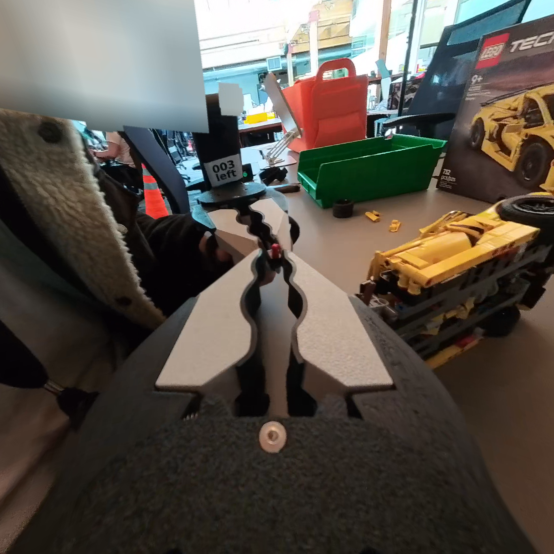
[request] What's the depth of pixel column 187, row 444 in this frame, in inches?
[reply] 1.9
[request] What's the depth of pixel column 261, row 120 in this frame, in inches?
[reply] 130.1
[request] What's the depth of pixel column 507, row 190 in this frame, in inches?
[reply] 16.8
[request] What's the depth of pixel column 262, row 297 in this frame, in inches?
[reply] 12.9
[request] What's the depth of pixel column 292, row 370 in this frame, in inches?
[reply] 9.0
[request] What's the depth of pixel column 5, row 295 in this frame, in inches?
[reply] 7.2
